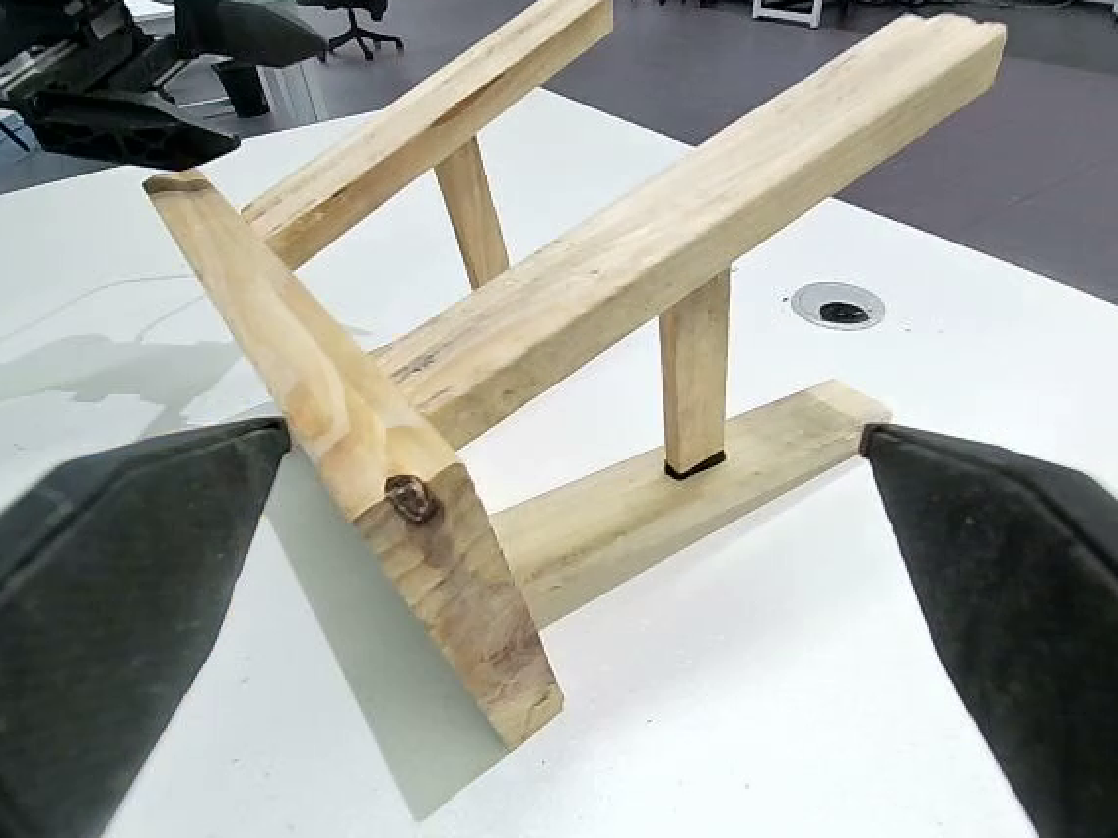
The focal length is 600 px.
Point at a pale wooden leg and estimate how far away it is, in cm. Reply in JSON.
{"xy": [693, 326], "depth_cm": 19.8}
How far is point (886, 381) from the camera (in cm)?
31.0
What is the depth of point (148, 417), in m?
0.322
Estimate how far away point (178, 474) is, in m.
0.074
